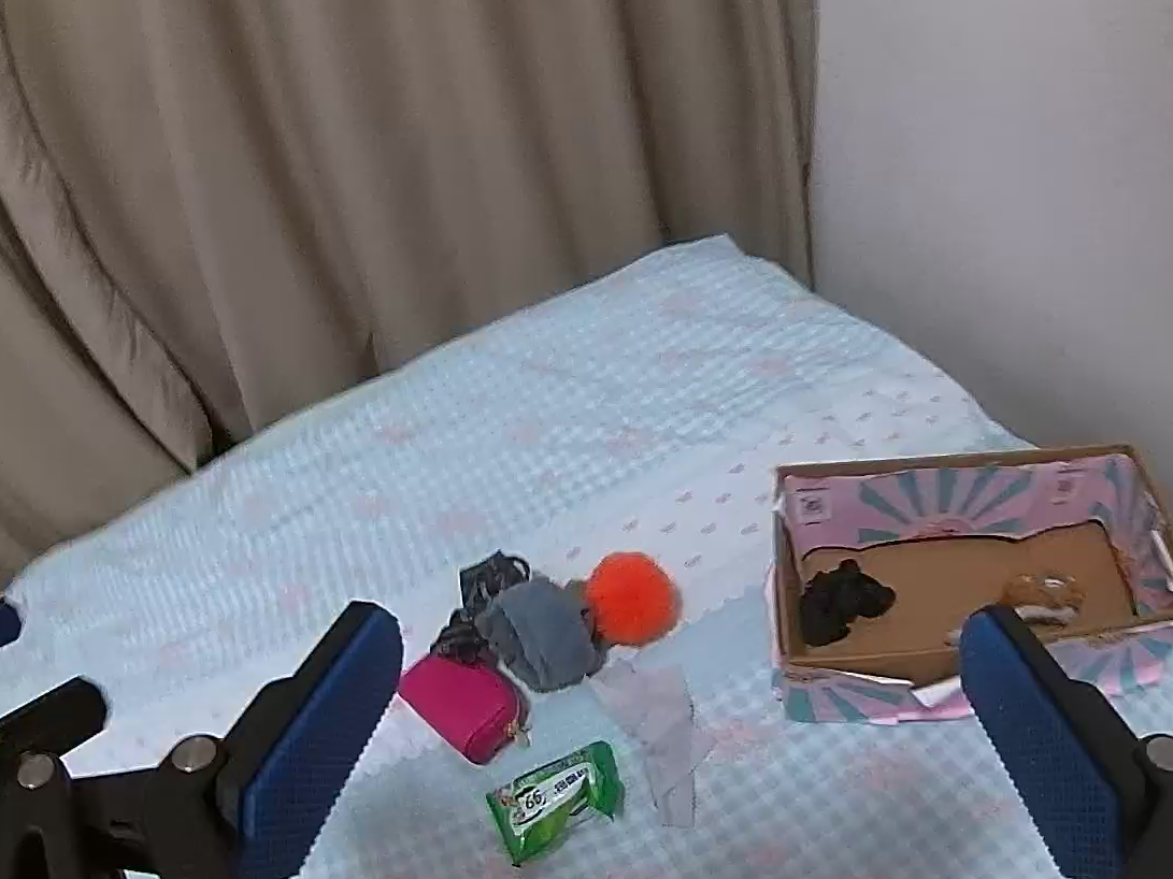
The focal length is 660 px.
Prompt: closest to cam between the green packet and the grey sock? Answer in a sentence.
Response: Between the green packet and the grey sock, the one closer to the camera is the green packet.

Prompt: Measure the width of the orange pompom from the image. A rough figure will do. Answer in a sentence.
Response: The real-world width of the orange pompom is close to 7 cm.

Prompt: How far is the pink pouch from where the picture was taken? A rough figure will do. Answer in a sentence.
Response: From where the picture was taken, the pink pouch is about 46 cm away.

